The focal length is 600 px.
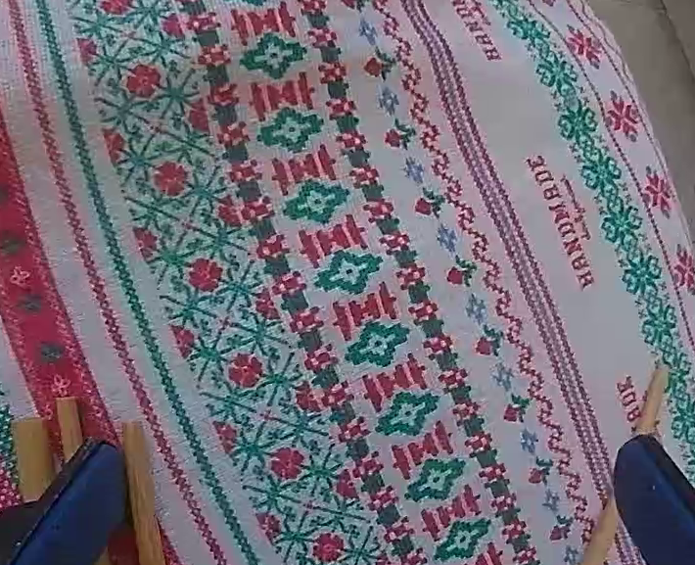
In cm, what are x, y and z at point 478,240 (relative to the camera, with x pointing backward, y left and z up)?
(-13.6, -3.0, 1.0)

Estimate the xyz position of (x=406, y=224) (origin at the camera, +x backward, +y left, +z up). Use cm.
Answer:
(-12.8, -1.3, 1.2)

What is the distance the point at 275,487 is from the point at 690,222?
1.933 ft

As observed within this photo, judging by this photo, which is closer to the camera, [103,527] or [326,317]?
[103,527]

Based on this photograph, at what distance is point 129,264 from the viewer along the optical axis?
4.28 inches

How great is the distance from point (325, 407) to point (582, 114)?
0.109 metres

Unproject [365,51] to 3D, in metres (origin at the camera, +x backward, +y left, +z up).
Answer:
(-0.131, -0.004, 0.053)

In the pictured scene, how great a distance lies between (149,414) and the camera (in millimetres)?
107

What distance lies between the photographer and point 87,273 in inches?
4.14

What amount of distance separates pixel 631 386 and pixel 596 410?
1.5 centimetres

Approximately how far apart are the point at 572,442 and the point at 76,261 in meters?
0.120

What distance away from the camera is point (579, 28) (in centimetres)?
16.3

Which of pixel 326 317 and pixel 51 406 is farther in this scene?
pixel 326 317

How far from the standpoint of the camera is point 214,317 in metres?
0.114

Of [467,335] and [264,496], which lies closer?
[264,496]

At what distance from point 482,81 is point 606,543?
0.124 meters

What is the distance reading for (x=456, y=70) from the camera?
139 millimetres

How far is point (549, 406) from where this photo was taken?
14.0cm

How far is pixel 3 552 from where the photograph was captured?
6.8cm

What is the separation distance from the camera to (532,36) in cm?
15.3

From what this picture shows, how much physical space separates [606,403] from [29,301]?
0.138 meters
